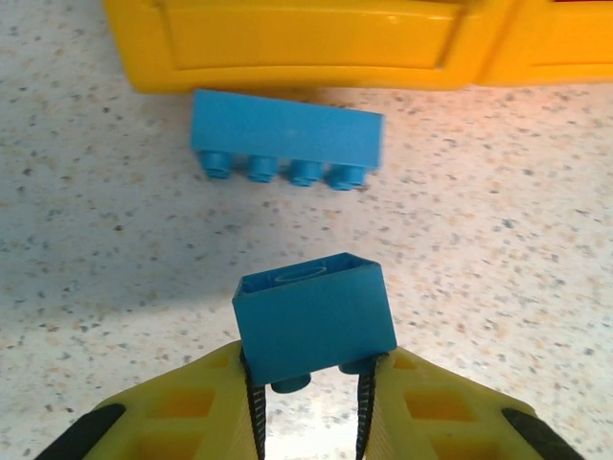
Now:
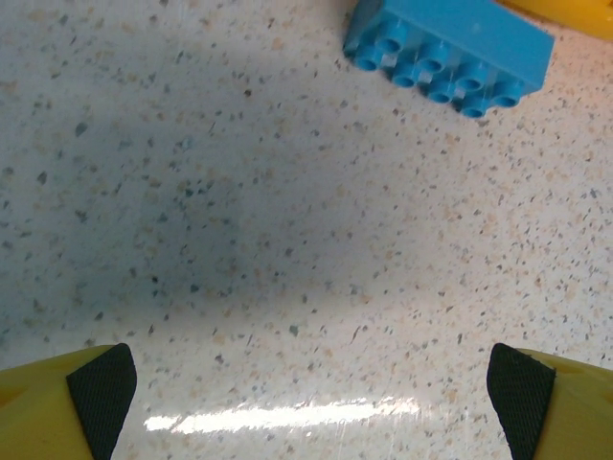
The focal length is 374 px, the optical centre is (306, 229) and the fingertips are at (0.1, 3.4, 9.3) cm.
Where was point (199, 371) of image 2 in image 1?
out of view
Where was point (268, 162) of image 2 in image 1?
[151, 283]
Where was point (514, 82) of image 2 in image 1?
[352, 168]
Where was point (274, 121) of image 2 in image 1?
[148, 246]
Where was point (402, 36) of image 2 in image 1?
[223, 162]
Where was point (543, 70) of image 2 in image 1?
[377, 149]
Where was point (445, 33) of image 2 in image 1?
[260, 150]
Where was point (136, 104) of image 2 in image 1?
[22, 266]
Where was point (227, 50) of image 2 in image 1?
[91, 196]
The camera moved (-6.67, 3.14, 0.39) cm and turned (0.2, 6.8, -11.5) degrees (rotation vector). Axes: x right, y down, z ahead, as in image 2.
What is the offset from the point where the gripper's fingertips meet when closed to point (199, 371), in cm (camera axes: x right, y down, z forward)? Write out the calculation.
In image 1: out of view, so can't triangulate
Depth by eye: about 12.8 cm
Right of the camera = (x - centre x) * depth / focal length = (199 - 306) * 12.8 / 374 = -3.7 cm
Down from the camera = (y - centre y) * depth / focal length = (371 - 229) * 12.8 / 374 = 4.9 cm
Offset = (right, down, depth) - fingertips = (-3.7, 4.9, 12.8) - (0.1, 3.4, 9.3) = (-3.8, 1.5, 3.5) cm
Between the fingers? no
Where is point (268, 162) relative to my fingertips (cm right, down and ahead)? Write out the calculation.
In image 1: (151, 283)
Lens distortion: small
Corrected for the turn = (151, 283) rotated by (-0.2, -6.8, 11.5) degrees = (88, 249)
Shift in x = 88 - 268 = -180 px
Pixels from centre = 88 - 306 = -218 px
Depth = (focal length * move right - pixels from centre * move ahead) / shift = (374 * (-6.67) - (-218) * 0.39) / (-180) = (-2494.58 - (-85.02)) / (-180) = -2409.56 / (-180) = 13.4 cm
Right of the camera = (x - centre x) * depth / focal length = (268 - 306) * 13.4 / 374 = -1.4 cm
Down from the camera = (y - centre y) * depth / focal length = (162 - 229) * 13.4 / 374 = -2.4 cm
Offset = (right, down, depth) - fingertips = (-1.4, -2.4, 13.4) - (0.1, 3.4, 9.3) = (-1.5, -5.8, 4.1) cm
Between the fingers? no
